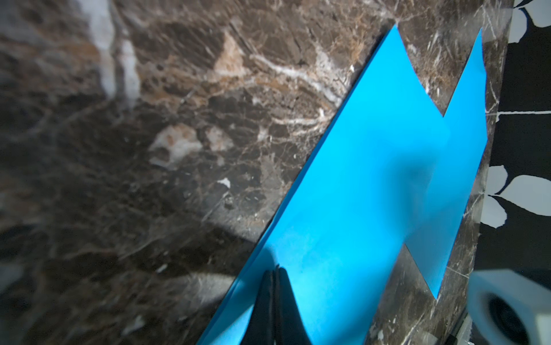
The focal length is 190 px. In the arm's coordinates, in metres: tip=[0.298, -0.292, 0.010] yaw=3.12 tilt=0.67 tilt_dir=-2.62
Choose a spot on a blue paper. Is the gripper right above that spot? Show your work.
Blue paper: pixel (356, 203)
Where the gripper would land: (268, 274)
Error right in the image ≈ 0.070 m
Error up in the image ≈ 0.023 m
Image right, in the arm's axes = (cos(yaw), sin(yaw)) = (cos(3.12), sin(3.12)) = (-1.000, 0.022)
Image up, in the arm's axes = (-sin(yaw), cos(yaw)) = (-0.022, -1.000)
Move = error right × image right + error up × image up = 0.070 × (-1.000, 0.022) + 0.023 × (-0.022, -1.000) = (-0.071, -0.021) m
New position = tip + move = (0.298, -0.292) + (-0.071, -0.021) = (0.227, -0.313) m
Distance to move = √((-0.071)² + (-0.021)²) = 0.074 m
Lined up (within 0.02 m)? 0.074 ≥ 0.02, so no
